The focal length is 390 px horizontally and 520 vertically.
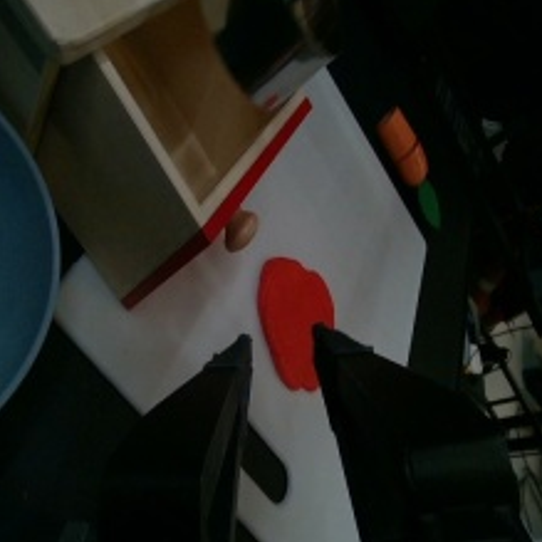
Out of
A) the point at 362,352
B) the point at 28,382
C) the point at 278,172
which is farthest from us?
the point at 278,172

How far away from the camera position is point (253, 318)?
1.012ft

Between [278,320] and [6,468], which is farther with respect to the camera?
[278,320]

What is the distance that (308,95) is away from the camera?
441mm

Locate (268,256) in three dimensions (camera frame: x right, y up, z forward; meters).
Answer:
(-0.002, 0.010, 0.336)

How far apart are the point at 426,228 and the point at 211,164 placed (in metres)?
0.357

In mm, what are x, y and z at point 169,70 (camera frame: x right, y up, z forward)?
(-76, 112, 291)

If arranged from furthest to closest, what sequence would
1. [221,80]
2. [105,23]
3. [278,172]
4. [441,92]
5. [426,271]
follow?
[441,92]
[426,271]
[278,172]
[221,80]
[105,23]

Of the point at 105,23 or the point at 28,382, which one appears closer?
the point at 105,23

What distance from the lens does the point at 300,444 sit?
0.306 meters

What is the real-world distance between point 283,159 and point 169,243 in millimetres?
211

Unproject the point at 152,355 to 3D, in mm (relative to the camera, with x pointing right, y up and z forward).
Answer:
(-76, -41, 249)

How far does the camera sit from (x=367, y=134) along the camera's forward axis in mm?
506

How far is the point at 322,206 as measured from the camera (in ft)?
1.319

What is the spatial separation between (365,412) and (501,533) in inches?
1.34

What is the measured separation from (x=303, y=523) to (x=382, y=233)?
27.3 cm

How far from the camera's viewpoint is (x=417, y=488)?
0.070m

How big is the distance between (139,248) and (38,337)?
0.062 m

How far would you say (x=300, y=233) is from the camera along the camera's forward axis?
0.370 metres

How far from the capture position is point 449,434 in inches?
2.89

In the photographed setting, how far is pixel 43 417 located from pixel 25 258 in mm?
65

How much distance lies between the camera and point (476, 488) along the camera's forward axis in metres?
0.070

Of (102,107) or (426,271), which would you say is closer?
(102,107)
